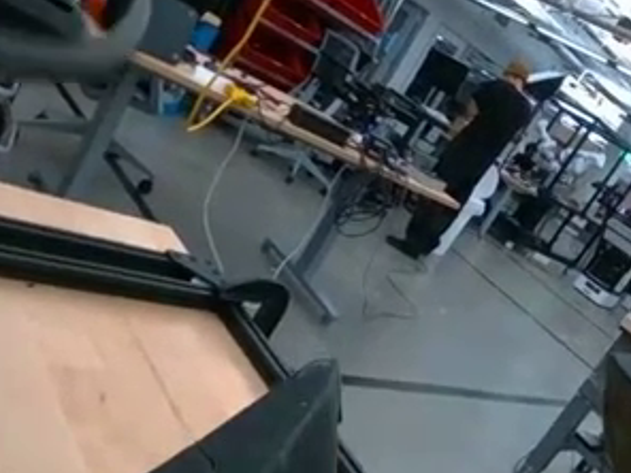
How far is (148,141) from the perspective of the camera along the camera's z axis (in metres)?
3.816

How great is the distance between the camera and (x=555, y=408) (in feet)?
11.841

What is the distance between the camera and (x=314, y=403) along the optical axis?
0.284 ft

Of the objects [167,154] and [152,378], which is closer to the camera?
[152,378]

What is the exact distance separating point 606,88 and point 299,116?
337.0cm

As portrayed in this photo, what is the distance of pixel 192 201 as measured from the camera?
11.194 feet

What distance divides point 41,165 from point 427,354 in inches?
74.82

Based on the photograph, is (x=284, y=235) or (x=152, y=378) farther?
(x=284, y=235)

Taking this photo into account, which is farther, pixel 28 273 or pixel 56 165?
pixel 56 165

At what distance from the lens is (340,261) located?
3.904 metres

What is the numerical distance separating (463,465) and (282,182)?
2527 mm

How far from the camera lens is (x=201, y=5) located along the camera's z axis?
223.3 centimetres

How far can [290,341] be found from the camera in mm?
2754

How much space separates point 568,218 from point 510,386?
80.01 inches

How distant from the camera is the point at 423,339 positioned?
3.488 m

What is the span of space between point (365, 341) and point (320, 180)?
6.802ft

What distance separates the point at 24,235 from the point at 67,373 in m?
0.170

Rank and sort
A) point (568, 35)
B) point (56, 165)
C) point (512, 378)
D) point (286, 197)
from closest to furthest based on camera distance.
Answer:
point (56, 165)
point (512, 378)
point (286, 197)
point (568, 35)

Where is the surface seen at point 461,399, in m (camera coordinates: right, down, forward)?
(0.679, 0.755, 3.095)

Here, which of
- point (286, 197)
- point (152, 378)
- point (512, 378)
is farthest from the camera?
point (286, 197)

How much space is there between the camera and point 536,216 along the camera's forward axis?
207.11 inches

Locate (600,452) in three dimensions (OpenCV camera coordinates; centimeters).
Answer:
(115.1, 87.6, 262.3)

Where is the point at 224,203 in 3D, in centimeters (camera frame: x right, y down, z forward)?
(-45.3, -16.7, 362.7)
